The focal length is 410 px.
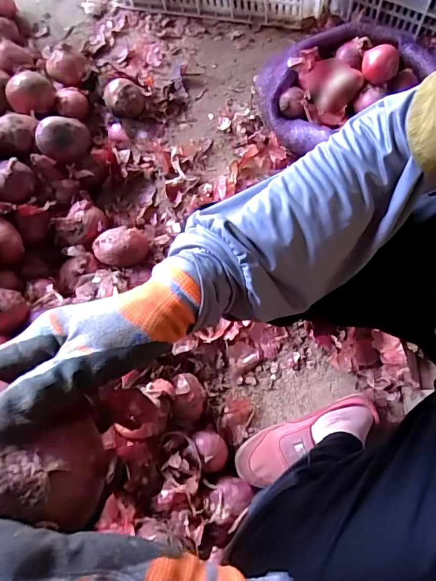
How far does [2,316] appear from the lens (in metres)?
0.693

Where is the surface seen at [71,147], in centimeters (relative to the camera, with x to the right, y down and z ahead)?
(-27.0, -28.3, 82.0)

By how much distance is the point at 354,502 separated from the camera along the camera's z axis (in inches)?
13.68

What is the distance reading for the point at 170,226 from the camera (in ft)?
2.747

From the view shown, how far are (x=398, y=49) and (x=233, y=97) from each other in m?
0.360

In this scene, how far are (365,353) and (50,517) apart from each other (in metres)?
0.555

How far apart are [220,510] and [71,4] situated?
1.182 m

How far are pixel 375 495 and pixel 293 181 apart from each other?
0.269m

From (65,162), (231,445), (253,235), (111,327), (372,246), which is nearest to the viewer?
(111,327)

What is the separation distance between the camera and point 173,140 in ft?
2.948

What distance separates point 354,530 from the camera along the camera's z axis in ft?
1.084

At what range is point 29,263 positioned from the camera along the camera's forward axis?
2.704 ft

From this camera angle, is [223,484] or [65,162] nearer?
[223,484]

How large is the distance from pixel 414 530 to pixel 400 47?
0.797m

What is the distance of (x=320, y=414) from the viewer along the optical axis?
67.1 cm

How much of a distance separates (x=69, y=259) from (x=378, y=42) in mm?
713

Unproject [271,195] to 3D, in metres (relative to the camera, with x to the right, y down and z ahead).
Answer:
(0.044, -0.075, 0.306)

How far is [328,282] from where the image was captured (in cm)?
33.7

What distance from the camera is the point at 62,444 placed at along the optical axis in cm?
25.2

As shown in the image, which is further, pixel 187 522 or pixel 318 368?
pixel 318 368

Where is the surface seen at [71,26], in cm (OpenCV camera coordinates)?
(-35.1, -66.5, 102.8)

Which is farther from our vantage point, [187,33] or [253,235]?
[187,33]

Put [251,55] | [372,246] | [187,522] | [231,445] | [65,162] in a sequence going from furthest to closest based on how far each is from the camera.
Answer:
[251,55] → [65,162] → [231,445] → [187,522] → [372,246]
